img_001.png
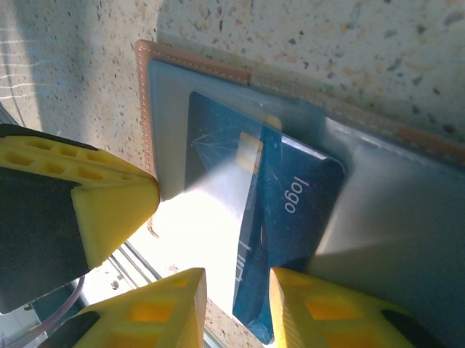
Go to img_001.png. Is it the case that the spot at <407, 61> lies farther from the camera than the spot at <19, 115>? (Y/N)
N
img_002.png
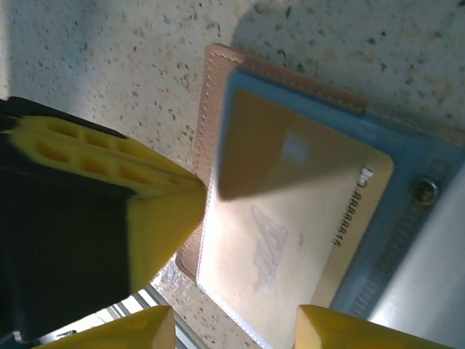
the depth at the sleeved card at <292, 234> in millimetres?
about 108 millimeters
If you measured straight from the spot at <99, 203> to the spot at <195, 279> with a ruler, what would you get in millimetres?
about 81 millimeters
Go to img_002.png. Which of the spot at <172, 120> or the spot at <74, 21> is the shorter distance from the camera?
the spot at <172, 120>
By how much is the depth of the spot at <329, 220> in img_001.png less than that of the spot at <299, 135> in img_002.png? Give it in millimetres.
26 millimeters
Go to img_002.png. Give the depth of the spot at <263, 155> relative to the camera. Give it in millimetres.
about 110 millimeters
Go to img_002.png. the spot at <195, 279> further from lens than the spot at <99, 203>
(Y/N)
Y
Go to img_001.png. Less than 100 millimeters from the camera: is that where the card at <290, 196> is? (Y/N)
Y
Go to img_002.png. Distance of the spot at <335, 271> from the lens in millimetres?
about 100 millimeters
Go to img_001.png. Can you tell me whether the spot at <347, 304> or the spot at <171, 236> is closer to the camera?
the spot at <347, 304>
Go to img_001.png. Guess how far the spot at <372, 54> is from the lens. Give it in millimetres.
about 62 millimeters
